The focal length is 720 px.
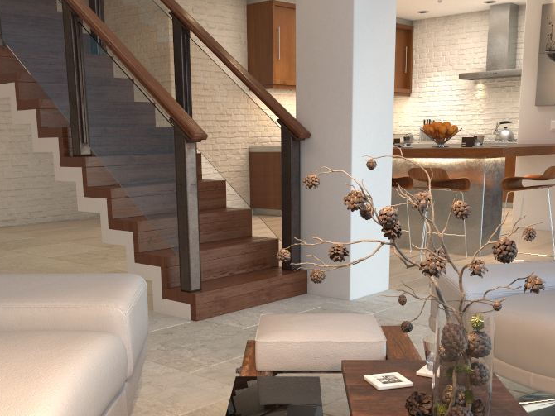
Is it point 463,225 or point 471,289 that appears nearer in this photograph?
point 471,289

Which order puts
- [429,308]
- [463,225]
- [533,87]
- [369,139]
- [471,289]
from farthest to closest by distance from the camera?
[533,87]
[463,225]
[369,139]
[429,308]
[471,289]

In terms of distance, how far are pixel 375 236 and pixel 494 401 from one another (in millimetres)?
3072

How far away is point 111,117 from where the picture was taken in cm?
450

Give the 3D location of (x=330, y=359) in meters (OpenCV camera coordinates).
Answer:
(0.16, 0.46, 2.18)

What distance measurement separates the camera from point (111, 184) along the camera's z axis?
4796 mm

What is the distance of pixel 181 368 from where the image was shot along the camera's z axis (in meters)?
3.19

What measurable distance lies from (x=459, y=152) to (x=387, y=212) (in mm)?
4682

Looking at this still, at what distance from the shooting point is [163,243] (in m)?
4.50

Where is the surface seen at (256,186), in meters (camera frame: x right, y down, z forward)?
(-0.14, -0.14, 4.96)

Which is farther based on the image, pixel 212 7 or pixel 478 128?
pixel 478 128

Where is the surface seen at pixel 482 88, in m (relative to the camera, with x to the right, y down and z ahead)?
(3.07, -1.77, 11.31)

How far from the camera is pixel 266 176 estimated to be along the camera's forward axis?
193 inches

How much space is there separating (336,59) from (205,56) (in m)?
1.10

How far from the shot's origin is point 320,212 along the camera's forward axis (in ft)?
15.4

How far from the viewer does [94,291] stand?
8.13 feet

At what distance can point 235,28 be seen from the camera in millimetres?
9713

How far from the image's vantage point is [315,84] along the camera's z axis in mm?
4649

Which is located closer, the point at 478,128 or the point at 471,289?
the point at 471,289

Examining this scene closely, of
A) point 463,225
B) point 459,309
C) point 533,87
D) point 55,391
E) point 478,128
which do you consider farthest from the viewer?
point 478,128

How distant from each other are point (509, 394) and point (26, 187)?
8.41 meters

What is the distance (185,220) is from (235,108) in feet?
4.06

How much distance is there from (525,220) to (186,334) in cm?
544
